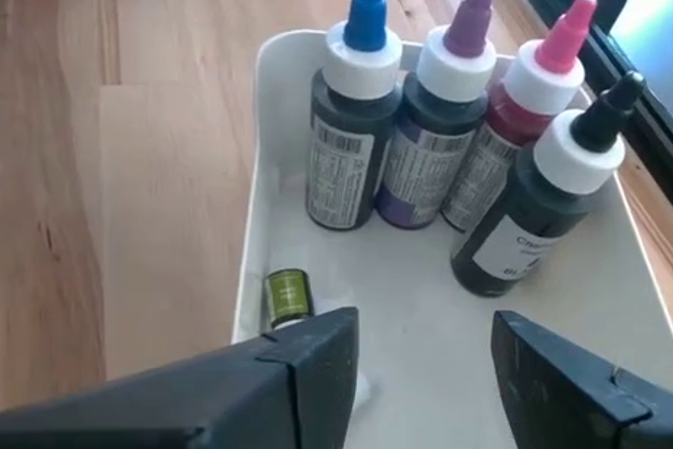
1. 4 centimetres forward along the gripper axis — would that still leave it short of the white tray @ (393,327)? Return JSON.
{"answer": true}
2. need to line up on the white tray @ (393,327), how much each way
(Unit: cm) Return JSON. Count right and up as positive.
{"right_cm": -0.8, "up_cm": -5.4}
